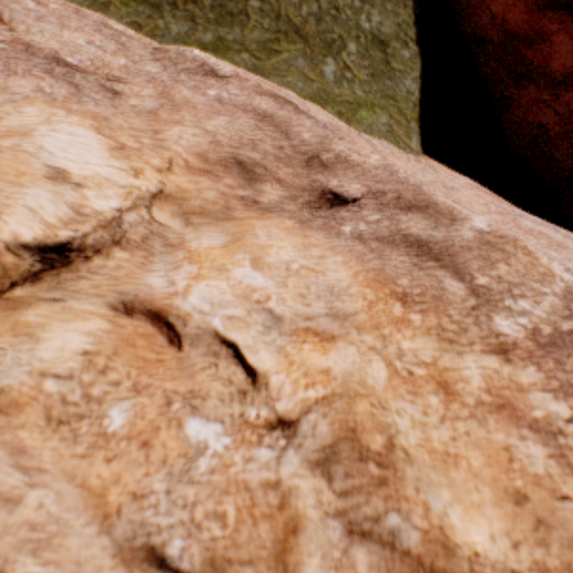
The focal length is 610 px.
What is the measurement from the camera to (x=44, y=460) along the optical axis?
39.3 ft

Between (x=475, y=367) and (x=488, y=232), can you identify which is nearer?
(x=475, y=367)

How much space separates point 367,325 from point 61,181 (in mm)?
8285

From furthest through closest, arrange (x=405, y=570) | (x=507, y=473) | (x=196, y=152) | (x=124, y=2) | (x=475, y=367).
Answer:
(x=124, y=2) → (x=196, y=152) → (x=475, y=367) → (x=507, y=473) → (x=405, y=570)

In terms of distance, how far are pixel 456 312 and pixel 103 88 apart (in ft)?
41.0

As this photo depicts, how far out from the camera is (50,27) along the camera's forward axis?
20378mm

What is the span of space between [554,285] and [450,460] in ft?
19.1

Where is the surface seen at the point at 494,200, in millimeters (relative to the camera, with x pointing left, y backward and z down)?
(-8151, -22562, -3399)

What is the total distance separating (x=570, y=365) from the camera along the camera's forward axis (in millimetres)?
13465

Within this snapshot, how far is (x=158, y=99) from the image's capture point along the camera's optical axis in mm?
18947

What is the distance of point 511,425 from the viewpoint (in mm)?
12601

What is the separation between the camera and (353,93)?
967 inches

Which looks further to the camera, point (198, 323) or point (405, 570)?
point (198, 323)

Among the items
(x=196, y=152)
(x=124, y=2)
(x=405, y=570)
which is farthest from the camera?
(x=124, y=2)

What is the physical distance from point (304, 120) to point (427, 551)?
13670 mm

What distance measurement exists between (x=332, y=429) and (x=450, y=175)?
14327mm

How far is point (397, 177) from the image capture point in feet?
59.4

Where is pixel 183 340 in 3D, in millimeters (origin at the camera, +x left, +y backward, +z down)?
(2170, -14098, 1092)

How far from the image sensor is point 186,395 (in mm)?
13138

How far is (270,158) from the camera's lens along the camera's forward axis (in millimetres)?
18237

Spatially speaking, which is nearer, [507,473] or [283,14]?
[507,473]

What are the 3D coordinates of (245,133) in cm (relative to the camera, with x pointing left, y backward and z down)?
(119, -1879, -483)

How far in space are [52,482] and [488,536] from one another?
306 inches
